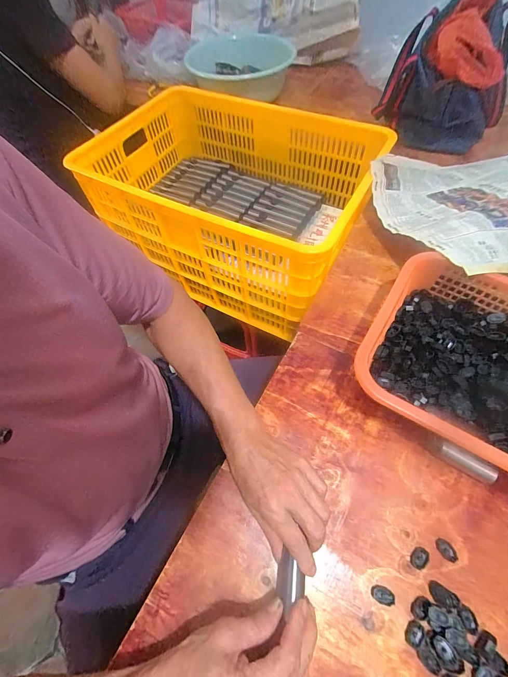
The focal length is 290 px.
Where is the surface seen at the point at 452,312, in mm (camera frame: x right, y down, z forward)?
(296, -39, 432)

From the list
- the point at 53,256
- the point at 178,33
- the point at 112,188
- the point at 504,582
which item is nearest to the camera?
the point at 53,256

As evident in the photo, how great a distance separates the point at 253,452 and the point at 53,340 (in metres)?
0.23

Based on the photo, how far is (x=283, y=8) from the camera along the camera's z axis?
786 mm

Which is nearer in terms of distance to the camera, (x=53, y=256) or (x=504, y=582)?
(x=53, y=256)

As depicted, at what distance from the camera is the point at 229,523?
35.1 centimetres

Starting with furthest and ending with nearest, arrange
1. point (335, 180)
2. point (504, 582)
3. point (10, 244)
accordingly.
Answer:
point (335, 180)
point (504, 582)
point (10, 244)

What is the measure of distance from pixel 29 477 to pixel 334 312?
1.411 ft

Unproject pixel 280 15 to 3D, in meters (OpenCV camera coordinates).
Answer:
(0.073, -0.886, 0.796)

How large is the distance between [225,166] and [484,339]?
2.557 ft

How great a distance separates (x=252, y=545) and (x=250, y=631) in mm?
76

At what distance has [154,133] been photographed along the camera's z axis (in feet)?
2.46

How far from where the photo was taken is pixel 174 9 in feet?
2.75

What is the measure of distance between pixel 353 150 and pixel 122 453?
76.9 cm

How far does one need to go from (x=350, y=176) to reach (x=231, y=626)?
853mm

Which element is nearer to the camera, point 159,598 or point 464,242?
point 159,598

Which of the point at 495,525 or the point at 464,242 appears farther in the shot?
the point at 464,242

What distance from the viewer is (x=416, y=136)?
25.35 inches

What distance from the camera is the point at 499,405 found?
376 mm

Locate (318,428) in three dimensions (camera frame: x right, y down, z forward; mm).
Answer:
(89, 124, 402)

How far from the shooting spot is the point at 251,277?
0.59m

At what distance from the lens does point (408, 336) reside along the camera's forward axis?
411 mm

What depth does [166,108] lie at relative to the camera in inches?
29.11
